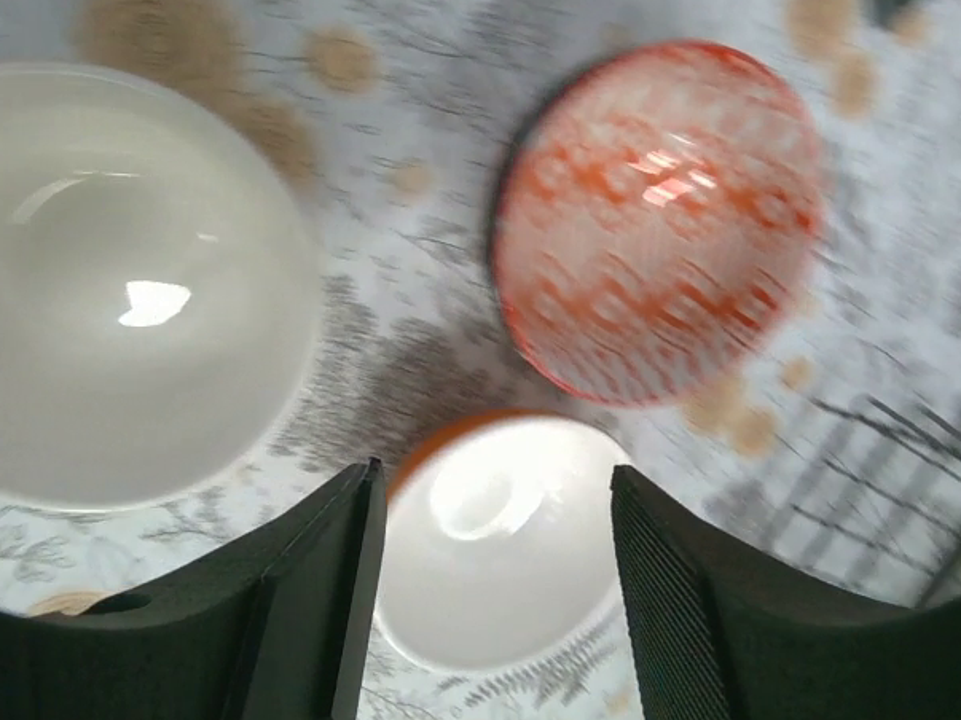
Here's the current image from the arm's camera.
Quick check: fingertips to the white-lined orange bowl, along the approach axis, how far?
Approximately 6.3 centimetres.

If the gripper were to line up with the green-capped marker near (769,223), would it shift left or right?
I can't answer that: there isn't a green-capped marker in the photo.

